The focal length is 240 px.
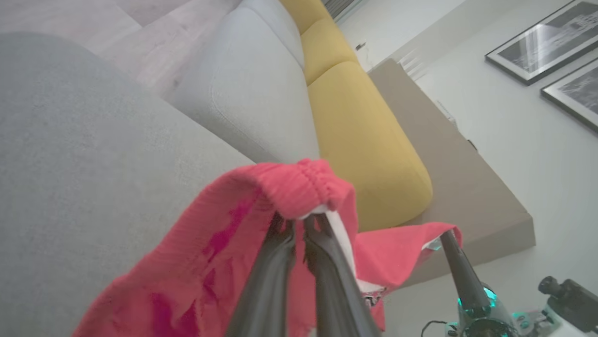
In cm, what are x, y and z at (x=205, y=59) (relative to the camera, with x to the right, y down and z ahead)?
(-31.6, -37.0, 81.1)

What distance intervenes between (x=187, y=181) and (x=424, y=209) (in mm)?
952

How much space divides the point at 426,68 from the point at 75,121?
2275 millimetres

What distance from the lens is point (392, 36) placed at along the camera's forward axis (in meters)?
2.062

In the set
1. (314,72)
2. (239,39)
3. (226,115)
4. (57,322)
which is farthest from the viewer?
(314,72)

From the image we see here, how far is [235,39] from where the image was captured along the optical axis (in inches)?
38.32

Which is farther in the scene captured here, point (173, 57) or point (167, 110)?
point (173, 57)

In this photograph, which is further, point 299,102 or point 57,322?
point 299,102

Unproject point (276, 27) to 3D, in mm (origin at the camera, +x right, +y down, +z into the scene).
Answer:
(-172, -1088, 1864)

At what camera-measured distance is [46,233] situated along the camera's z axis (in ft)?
0.643

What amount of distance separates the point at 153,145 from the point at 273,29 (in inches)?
67.33

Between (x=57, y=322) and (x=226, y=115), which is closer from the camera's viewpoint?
(x=57, y=322)

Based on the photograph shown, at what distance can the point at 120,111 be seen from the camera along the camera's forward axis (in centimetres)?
32.7

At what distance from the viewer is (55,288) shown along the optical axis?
18.3 centimetres

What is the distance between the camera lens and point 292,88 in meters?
1.304

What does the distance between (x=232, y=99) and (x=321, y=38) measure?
6.101ft

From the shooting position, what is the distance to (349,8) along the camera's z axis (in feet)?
10.238

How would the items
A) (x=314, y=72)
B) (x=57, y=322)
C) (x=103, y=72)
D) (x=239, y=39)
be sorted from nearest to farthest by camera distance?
(x=57, y=322)
(x=103, y=72)
(x=239, y=39)
(x=314, y=72)

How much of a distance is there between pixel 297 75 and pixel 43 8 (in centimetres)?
122.1

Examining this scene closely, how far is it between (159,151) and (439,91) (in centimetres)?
188.7

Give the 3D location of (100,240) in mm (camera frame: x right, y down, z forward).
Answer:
(-200, 72, 227)

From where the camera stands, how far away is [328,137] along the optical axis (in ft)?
3.998

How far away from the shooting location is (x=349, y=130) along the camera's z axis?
1158mm
